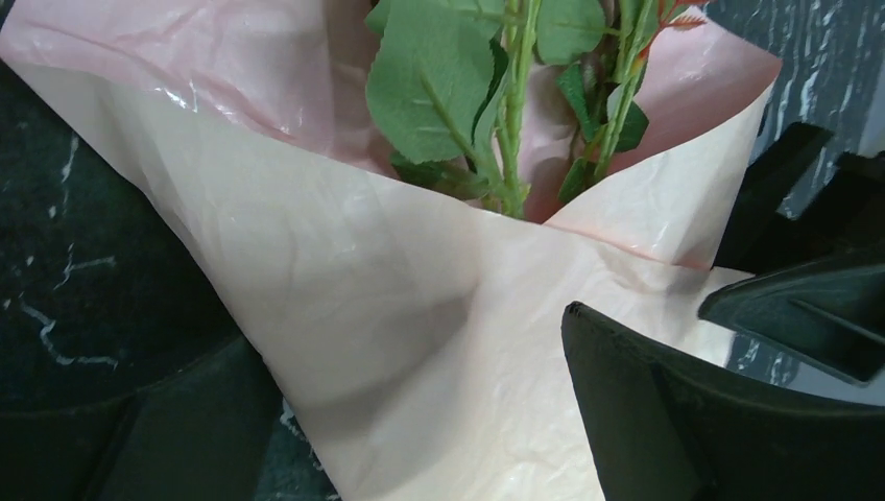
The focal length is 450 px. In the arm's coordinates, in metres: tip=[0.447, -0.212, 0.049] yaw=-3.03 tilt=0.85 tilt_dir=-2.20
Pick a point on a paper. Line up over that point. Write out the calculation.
Paper: at (398, 292)
Spot straight below the gripper: (427, 308)
Gap right in the picture ≈ -0.013 m
Gap up in the picture ≈ 0.010 m
Picture right, in the arm's axes = (cos(yaw), sin(yaw)) = (cos(-3.03), sin(-3.03)) = (-0.994, -0.111)
Picture up, in the arm's axes = (-sin(yaw), cos(yaw)) = (0.111, -0.994)
Move = gap right × picture right + gap up × picture up = -0.013 × (-0.994, -0.111) + 0.010 × (0.111, -0.994) = (0.014, -0.008) m
New position = tip + move = (0.447, -0.212) + (0.014, -0.008) = (0.461, -0.220) m
Distance to move = √(0.014² + (-0.008)²) = 0.016 m
Lined up before moving (within 0.02 m)? 0.016 < 0.02, so yes
